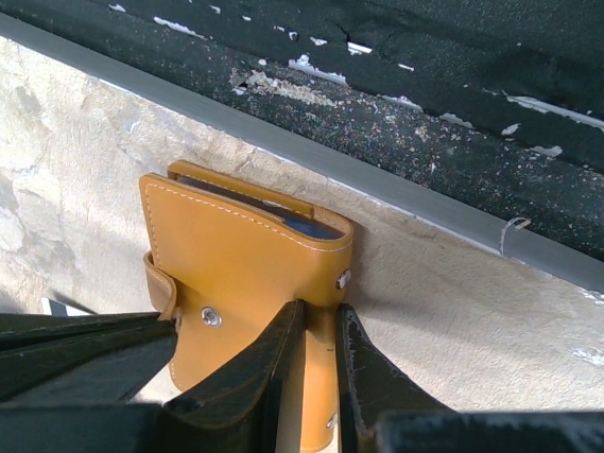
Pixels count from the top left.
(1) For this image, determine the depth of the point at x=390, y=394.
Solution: Around 76 millimeters.
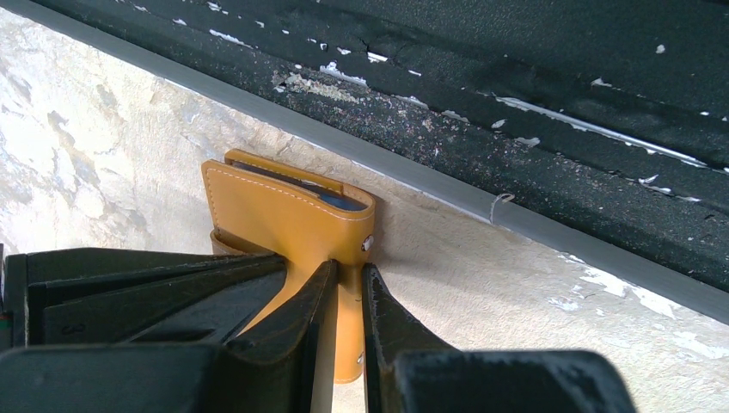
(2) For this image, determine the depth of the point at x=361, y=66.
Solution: Around 110 millimeters.
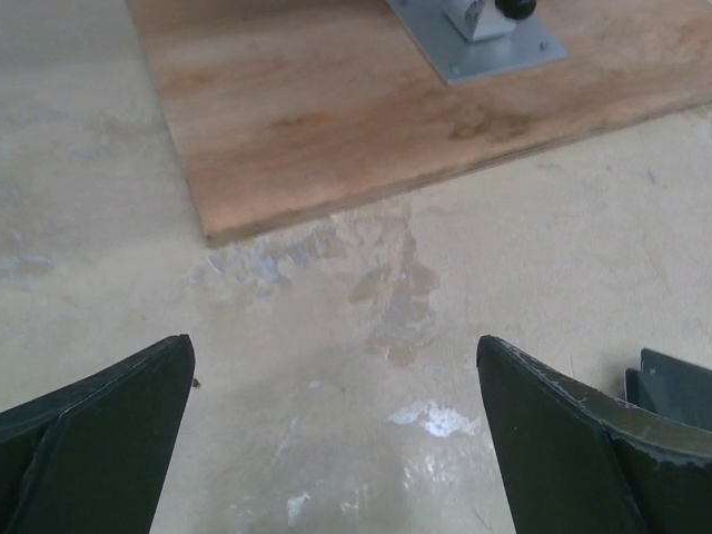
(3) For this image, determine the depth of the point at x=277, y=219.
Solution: Around 250 millimeters.
